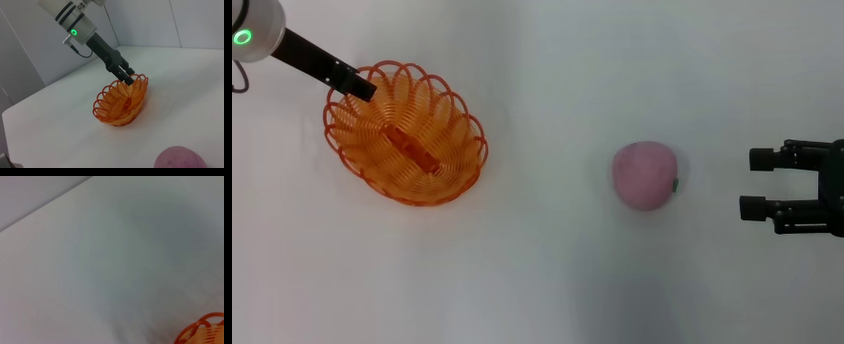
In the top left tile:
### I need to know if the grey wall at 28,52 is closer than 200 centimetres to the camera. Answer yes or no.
yes

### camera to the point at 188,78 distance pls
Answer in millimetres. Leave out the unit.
525

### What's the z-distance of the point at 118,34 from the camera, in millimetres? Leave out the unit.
1024

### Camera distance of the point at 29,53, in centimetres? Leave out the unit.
87.8

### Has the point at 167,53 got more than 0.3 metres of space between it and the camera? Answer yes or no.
yes

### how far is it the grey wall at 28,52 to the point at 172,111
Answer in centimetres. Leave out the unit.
67.1

